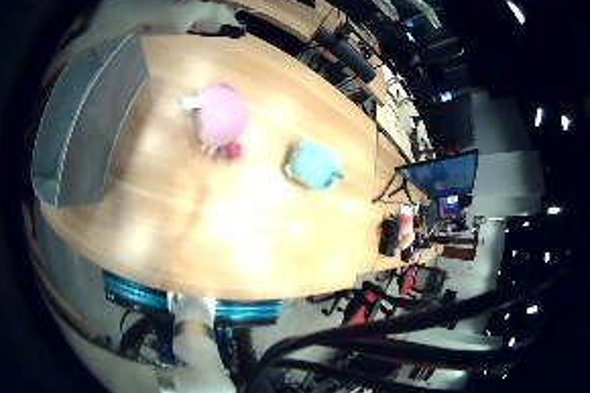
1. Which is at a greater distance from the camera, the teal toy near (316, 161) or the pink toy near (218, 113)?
The teal toy
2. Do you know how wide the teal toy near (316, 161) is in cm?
14.8 centimeters
